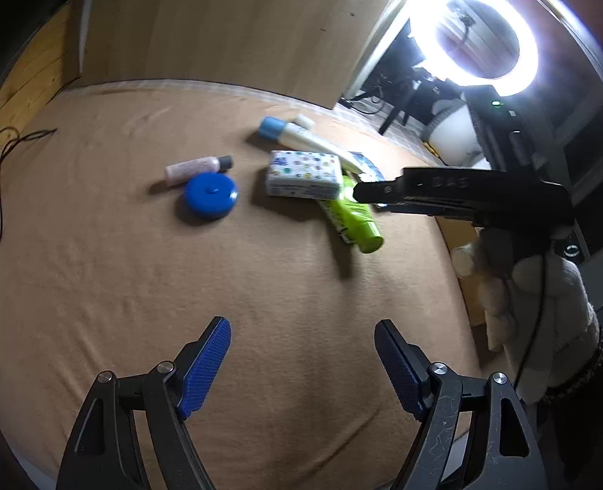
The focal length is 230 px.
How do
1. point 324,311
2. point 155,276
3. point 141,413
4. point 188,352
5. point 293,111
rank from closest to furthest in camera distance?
point 188,352, point 141,413, point 155,276, point 324,311, point 293,111

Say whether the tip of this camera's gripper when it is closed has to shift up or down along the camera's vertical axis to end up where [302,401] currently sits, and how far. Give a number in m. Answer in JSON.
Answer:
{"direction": "down", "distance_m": 0.089}

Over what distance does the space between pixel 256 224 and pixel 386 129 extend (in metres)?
0.41

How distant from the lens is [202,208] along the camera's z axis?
0.20m

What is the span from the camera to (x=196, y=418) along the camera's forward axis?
0.13 meters

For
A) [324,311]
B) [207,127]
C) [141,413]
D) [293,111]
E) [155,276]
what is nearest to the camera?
[141,413]

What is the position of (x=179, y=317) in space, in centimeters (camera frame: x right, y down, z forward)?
(-10.0, 4.9, 16.5)

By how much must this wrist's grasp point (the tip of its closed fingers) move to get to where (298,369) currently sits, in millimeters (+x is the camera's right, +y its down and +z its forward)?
(-3, 62, 53)

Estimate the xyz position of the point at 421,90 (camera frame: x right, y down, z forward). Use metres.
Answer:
(0.348, -0.482, 0.477)

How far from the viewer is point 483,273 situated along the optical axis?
0.480 feet

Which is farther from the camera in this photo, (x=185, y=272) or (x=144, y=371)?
(x=185, y=272)

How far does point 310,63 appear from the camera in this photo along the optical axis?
33.3cm

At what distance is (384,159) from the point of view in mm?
394

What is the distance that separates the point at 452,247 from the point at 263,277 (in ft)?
1.09

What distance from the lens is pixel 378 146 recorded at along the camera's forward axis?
0.41m

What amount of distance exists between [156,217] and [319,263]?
171 millimetres

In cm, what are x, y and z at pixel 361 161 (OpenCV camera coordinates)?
(9.6, -15.4, 34.5)

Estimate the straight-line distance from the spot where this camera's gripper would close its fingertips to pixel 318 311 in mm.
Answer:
87

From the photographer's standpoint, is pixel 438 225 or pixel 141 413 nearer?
pixel 141 413

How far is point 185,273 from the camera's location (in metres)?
0.18

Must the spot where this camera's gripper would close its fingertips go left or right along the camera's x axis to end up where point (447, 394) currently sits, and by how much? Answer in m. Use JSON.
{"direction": "right", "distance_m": 0.049}

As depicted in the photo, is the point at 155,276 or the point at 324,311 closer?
the point at 155,276

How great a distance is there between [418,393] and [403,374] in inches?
0.55

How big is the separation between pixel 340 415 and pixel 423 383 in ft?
0.49

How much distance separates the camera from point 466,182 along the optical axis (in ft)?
0.37

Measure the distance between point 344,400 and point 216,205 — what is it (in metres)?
0.22

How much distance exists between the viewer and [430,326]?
0.26 meters
